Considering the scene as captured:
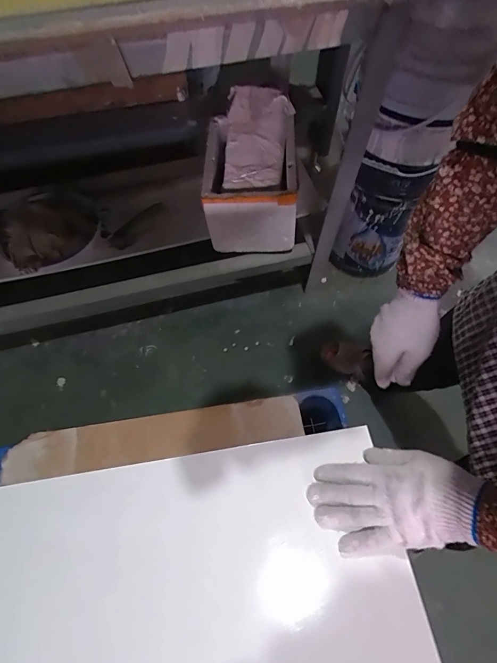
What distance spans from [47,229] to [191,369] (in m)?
0.595

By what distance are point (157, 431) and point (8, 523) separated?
0.413 m

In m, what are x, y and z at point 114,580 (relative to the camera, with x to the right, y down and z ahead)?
(-0.175, 0.327, 0.482)

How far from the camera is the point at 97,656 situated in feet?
1.478

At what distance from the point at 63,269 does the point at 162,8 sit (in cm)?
75.2

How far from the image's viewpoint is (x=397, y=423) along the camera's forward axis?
110.3 centimetres

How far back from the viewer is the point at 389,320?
503 mm

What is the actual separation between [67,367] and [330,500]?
90.5 centimetres

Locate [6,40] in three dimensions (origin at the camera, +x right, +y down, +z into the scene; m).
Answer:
(-0.285, -0.342, 0.432)

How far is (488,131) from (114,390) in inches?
40.62

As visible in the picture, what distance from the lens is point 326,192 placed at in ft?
4.675

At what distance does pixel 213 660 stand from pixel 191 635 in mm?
38

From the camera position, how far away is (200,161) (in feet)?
3.898

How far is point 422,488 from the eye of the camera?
15.61 inches

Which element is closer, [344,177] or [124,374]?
[344,177]

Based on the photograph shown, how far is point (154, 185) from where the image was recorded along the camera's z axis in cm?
116.3

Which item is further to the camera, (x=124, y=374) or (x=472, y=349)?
(x=124, y=374)

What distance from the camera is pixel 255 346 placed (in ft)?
3.746

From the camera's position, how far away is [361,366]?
1054 millimetres

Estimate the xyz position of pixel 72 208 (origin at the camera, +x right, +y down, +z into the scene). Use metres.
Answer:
(-0.522, -0.366, 1.091)

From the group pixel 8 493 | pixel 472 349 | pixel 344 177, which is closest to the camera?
pixel 8 493

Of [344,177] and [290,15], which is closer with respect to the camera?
[290,15]

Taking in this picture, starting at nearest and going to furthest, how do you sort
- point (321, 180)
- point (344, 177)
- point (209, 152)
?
1. point (344, 177)
2. point (209, 152)
3. point (321, 180)
